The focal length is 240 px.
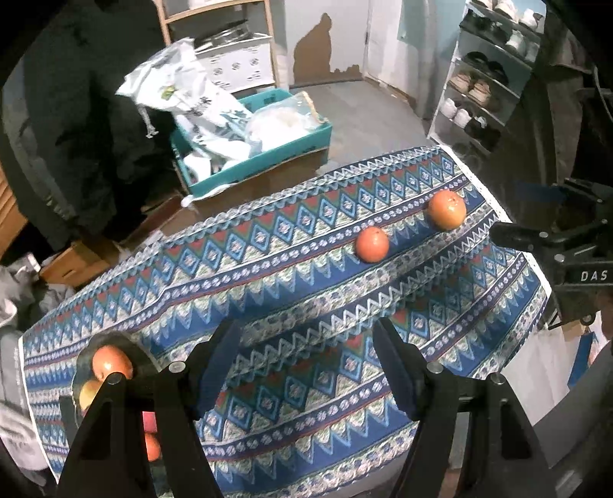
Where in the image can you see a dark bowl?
(82,361)

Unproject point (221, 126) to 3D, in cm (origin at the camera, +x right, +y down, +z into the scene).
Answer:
(-17.7, -28.0, 42.2)

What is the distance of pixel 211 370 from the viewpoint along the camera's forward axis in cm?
7.6

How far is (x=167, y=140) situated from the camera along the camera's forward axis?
44.7cm

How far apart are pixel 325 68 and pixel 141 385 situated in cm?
182.9

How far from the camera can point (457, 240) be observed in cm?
32.9

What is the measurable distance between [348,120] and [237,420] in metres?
1.313

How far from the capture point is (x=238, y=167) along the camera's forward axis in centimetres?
42.6

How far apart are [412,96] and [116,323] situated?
1.874 m

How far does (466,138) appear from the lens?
2.735 ft

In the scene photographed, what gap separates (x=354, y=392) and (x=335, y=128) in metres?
1.145

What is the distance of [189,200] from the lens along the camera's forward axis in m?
0.434

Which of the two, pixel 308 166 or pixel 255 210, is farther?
pixel 308 166

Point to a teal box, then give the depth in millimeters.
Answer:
(268, 160), 454 millimeters

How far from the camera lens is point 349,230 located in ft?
1.122

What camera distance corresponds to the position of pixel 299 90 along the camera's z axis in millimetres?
1291

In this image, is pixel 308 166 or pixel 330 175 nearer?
pixel 330 175

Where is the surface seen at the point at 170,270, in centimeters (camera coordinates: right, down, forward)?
(-18.1, 1.6, 28.0)

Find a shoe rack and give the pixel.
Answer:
[487,80]

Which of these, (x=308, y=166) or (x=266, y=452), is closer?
(x=266, y=452)

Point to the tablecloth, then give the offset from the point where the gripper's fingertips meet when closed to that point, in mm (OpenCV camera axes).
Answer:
(291, 292), offset (-17, 8, 169)
